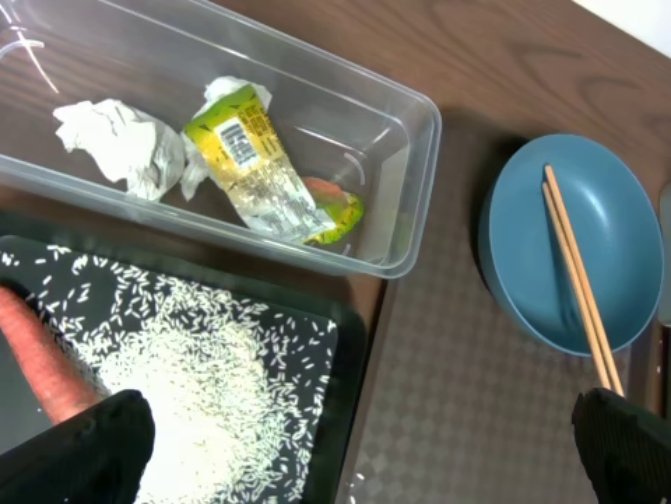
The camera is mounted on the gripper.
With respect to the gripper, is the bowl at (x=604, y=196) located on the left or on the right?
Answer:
right
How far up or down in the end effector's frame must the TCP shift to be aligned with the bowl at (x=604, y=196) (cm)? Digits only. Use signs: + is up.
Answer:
-7.8
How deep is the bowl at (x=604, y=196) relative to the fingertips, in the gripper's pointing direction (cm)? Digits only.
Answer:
36.7
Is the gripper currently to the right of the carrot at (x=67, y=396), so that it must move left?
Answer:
Yep
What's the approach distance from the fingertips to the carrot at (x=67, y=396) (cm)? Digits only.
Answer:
13.9
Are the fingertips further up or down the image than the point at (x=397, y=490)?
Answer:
Up
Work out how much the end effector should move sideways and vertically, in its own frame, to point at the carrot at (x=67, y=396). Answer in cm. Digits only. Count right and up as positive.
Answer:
-18.1, -13.0
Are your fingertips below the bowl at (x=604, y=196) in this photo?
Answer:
Yep
